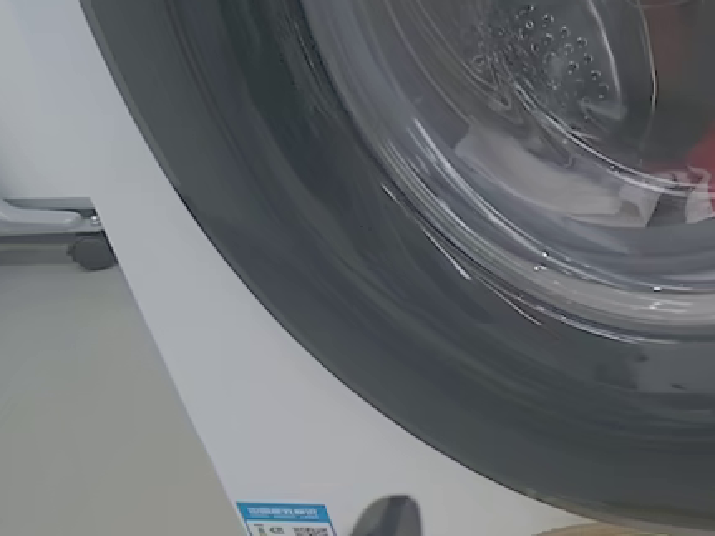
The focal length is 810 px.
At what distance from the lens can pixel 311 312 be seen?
1.259 feet

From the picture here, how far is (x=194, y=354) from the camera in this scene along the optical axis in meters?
0.465

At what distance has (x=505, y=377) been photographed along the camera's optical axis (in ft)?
1.218

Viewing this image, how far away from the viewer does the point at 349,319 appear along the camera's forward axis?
38.2 cm

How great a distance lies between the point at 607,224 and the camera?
0.383 meters

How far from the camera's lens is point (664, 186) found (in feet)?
1.244

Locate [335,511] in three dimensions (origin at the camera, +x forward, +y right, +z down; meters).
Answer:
(0.497, -0.015, 0.148)

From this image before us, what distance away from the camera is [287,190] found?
0.371 m

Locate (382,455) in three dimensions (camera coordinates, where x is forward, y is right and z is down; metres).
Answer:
(0.465, 0.013, 0.106)

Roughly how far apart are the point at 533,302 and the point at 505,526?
157 millimetres

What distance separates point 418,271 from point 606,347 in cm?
9.1

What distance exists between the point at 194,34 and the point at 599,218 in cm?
18.6

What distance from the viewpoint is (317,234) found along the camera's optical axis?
1.228 ft

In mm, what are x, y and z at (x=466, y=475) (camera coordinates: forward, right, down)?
(450, 60, 115)

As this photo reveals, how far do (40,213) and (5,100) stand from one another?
0.139m

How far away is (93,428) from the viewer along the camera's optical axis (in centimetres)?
74.6
